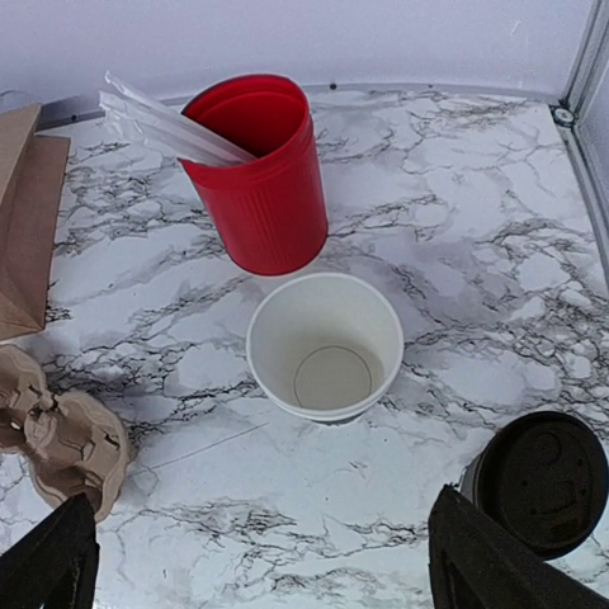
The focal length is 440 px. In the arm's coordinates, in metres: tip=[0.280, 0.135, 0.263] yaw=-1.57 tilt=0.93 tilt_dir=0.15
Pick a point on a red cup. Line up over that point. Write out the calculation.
Red cup: pixel (264, 203)
Going straight down, the gripper lands at: (324, 506)
Error right in the image ≈ -0.024 m
Error up in the image ≈ 0.211 m
Image right, in the arm's axes = (cos(yaw), sin(yaw)) = (cos(-1.57), sin(-1.57)) = (0.001, -1.000)
Image up, in the arm's axes = (-sin(yaw), cos(yaw)) = (1.000, 0.001)
Move = error right × image right + error up × image up = -0.024 × (0.001, -1.000) + 0.211 × (1.000, 0.001) = (0.211, 0.024) m
Target = tip + move = (0.280, 0.135) + (0.211, 0.024) = (0.491, 0.159) m
Length of the move = √(0.211² + 0.024²) = 0.212 m
Already lined up (within 0.02 m)? 0.212 ≥ 0.02, so no
